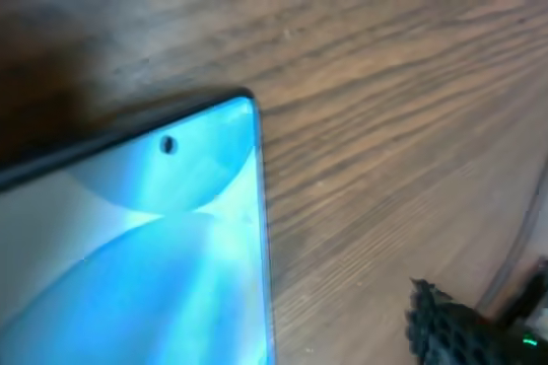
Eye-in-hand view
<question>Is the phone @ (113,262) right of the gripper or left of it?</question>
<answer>left</answer>
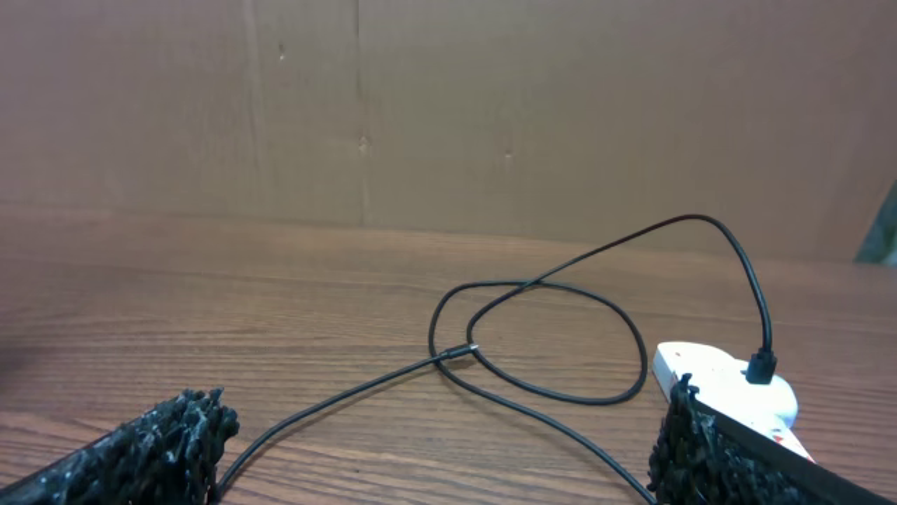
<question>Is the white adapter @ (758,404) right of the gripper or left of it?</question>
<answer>right</answer>
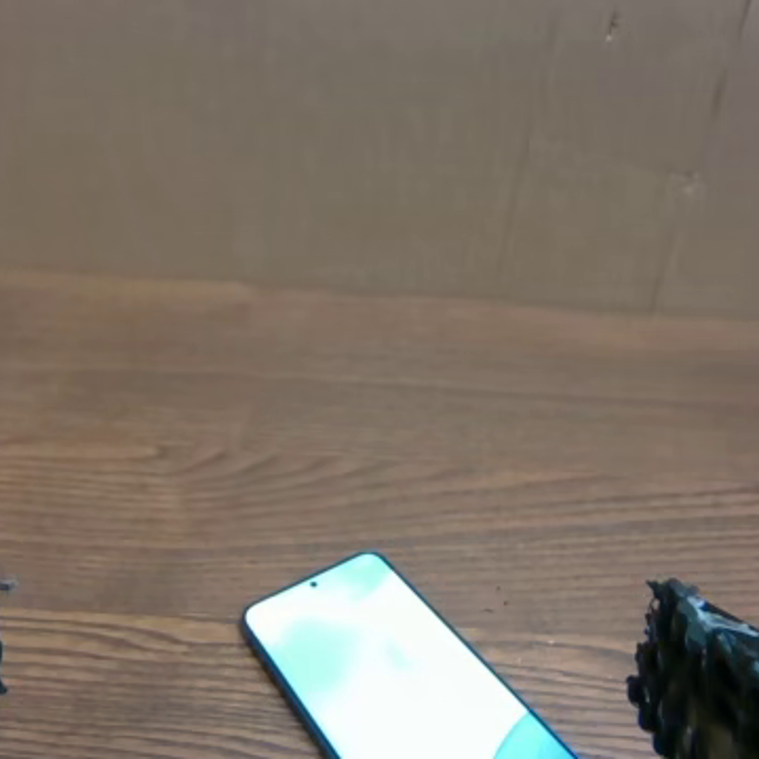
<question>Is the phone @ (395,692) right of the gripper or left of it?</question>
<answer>right</answer>
